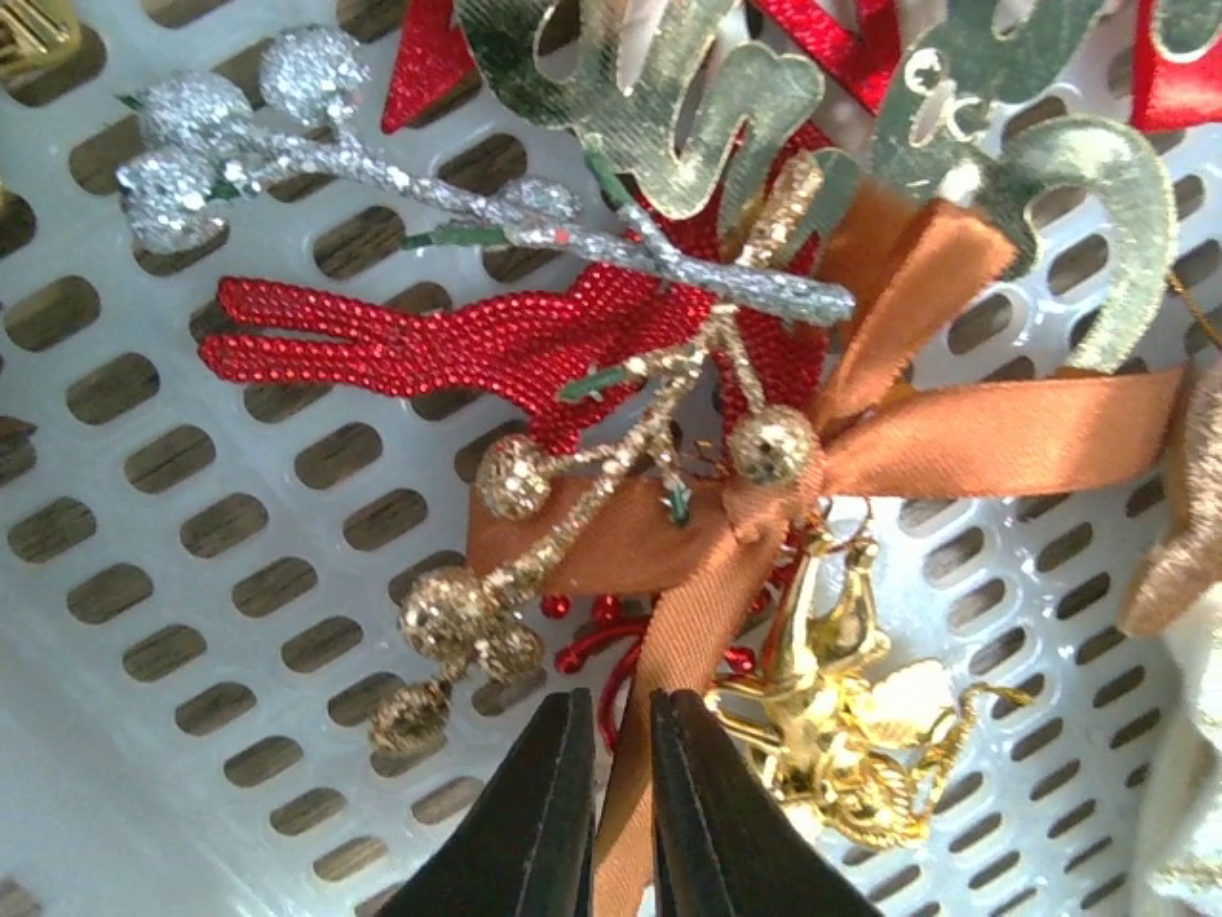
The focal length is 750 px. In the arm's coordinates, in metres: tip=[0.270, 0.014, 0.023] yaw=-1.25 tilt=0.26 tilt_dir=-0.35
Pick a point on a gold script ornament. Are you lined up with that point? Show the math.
Gold script ornament: at (760, 90)
Where the gripper would land: (623, 737)
Error right in the picture: about 0.014 m
Error up in the picture: about 0.075 m
Picture right, in the arm's axes = (cos(yaw), sin(yaw)) = (cos(-1.25), sin(-1.25)) = (0.315, -0.949)
Picture up, in the arm's axes = (-sin(yaw), cos(yaw)) = (0.949, 0.315)
Move = error right * picture right + error up * picture up = 0.014 * (0.315, -0.949) + 0.075 * (0.949, 0.315) = (0.076, 0.010) m
New position = tip + move = (0.270, 0.014) + (0.076, 0.010) = (0.346, 0.024) m
Distance to move = sqrt(0.076^2 + 0.010^2) = 0.077 m
Lined up (within 0.02 m)? 0.077 >= 0.02, so no
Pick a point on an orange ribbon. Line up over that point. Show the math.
Orange ribbon: at (1089, 430)
Where the gripper would land: (623, 737)
Error right in the picture: about 0.057 m
Error up in the picture: about 0.038 m
Picture right, in the arm's axes = (cos(yaw), sin(yaw)) = (cos(-1.25), sin(-1.25)) = (0.315, -0.949)
Picture up, in the arm's axes = (-sin(yaw), cos(yaw)) = (0.949, 0.315)
Move = error right * picture right + error up * picture up = 0.057 * (0.315, -0.949) + 0.038 * (0.949, 0.315) = (0.054, -0.042) m
New position = tip + move = (0.270, 0.014) + (0.054, -0.042) = (0.324, -0.028) m
Distance to move = sqrt(0.054^2 + (-0.042)^2) = 0.068 m
Lined up before the move (within 0.02 m)? 0.068 >= 0.02, so no
